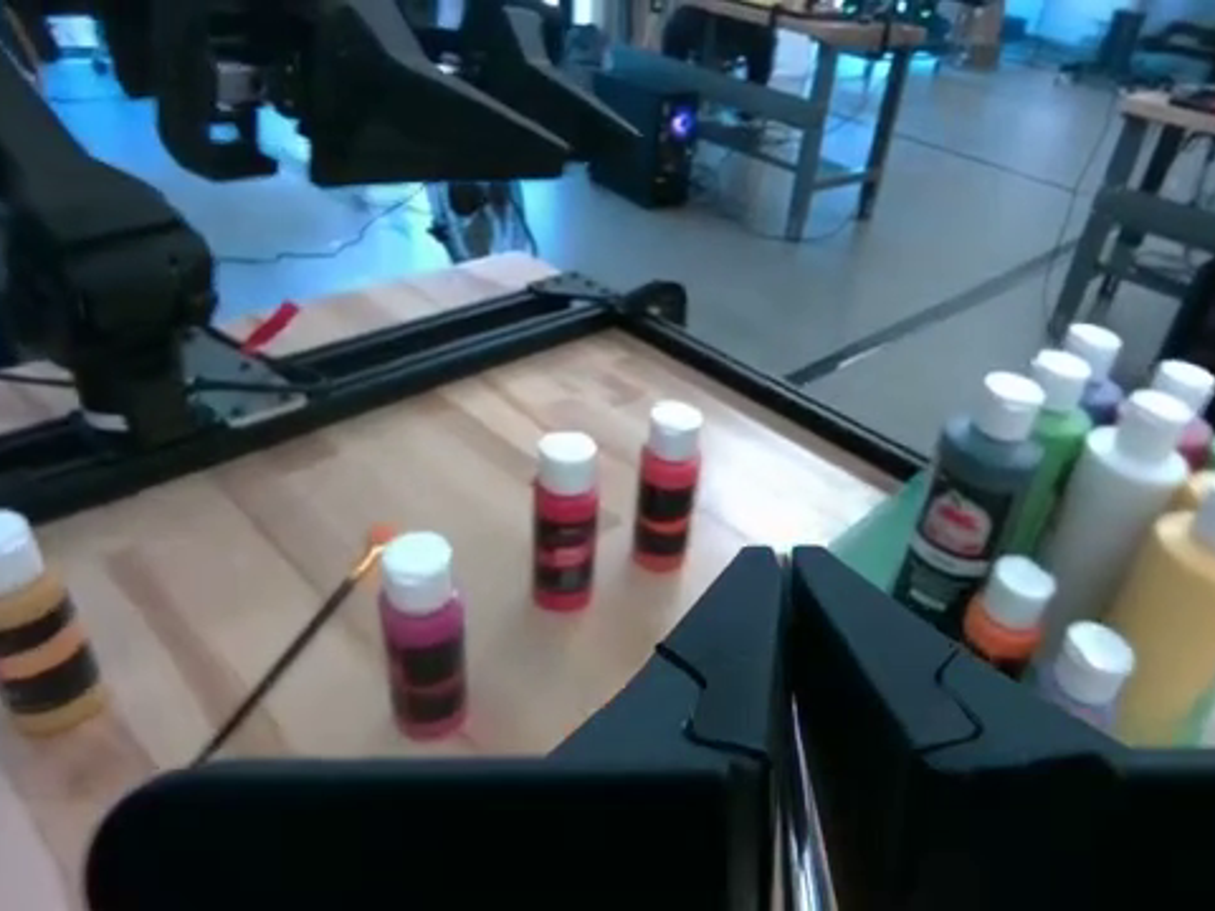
**Explaining to a person looking back at the camera: is the yellow-orange bottle seen at 1208,573 on their right or left relative to the magenta bottle seen at 418,606?**
Left

**Is the yellow-orange bottle seen at 1208,573 the wrong answer to 'which is more to the left in this image, the yellow-orange bottle seen at 1208,573 or the magenta bottle seen at 418,606?'**
Yes

